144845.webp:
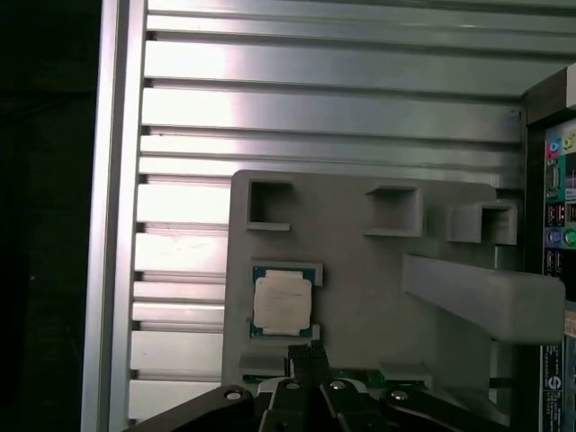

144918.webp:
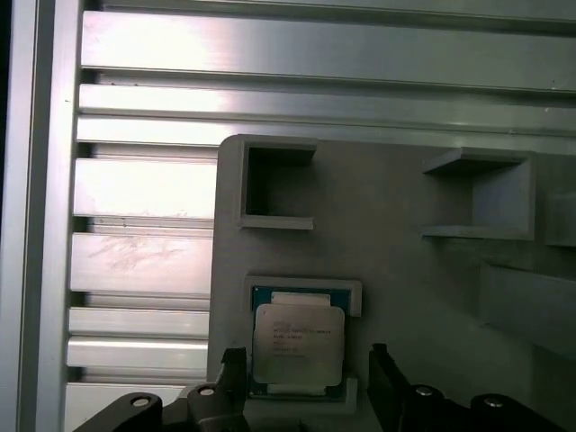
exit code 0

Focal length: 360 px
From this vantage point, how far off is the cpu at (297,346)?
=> 6.7 inches
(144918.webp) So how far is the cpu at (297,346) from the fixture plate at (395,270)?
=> 2.5 inches
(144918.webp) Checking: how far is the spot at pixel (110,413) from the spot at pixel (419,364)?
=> 5.9 inches
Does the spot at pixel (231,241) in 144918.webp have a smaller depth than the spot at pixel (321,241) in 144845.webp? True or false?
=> True
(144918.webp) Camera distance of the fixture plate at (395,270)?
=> 7.3 inches
